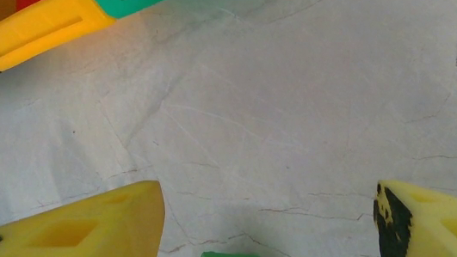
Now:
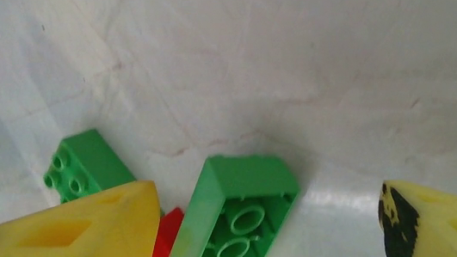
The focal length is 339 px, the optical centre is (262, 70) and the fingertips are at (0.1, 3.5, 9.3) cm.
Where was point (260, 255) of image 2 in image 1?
out of view
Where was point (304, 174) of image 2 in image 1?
out of view
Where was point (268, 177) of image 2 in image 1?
out of view
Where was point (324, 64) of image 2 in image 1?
[295, 182]
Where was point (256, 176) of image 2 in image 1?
out of view
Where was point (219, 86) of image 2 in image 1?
[216, 193]
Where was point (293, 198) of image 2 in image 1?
out of view
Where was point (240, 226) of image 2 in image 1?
out of view
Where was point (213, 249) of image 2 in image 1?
out of view
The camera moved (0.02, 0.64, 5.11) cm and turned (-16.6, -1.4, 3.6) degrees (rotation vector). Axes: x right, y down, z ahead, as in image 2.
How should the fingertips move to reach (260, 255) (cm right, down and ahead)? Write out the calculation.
Same point in image 1: out of view, so can't triangulate
Depth ~ 13.4 cm
Right of the camera = (x - centre x) * depth / focal length = (260 - 262) * 13.4 / 339 = -0.1 cm
Down from the camera = (y - centre y) * depth / focal length = (255 - 70) * 13.4 / 339 = 7.3 cm
From the fingertips = (right, down, depth) - fingertips = (-0.1, 7.3, 13.4) - (0.1, 3.5, 9.3) = (-0.2, 3.8, 4.1) cm
Would closing now pinch that exact spot? no
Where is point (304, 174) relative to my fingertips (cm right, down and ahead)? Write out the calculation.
Same point in image 1: out of view, so can't triangulate
Depth ~ 13.2 cm
Right of the camera = (x - centre x) * depth / focal length = (304 - 262) * 13.2 / 339 = 1.6 cm
Down from the camera = (y - centre y) * depth / focal length = (174 - 70) * 13.2 / 339 = 4.0 cm
From the fingertips = (right, down, depth) - fingertips = (1.6, 4.0, 13.2) - (0.1, 3.5, 9.3) = (1.5, 0.5, 3.9) cm
Would closing now pinch that exact spot? no
